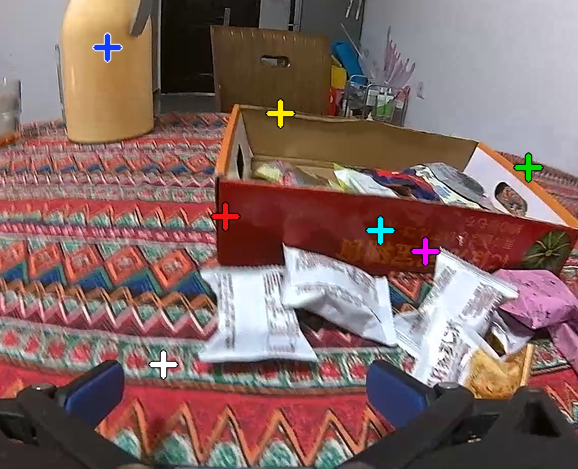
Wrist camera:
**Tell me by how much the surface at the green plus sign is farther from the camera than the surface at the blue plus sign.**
~26.3 centimeters

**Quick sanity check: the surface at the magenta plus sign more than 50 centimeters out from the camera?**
Nope

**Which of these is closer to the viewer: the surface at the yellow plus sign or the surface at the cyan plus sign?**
The surface at the cyan plus sign

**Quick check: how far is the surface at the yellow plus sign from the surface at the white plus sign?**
~33.0 centimeters

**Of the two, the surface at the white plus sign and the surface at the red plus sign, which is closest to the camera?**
The surface at the white plus sign

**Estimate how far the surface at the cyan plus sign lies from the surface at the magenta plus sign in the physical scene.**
~4.4 centimeters

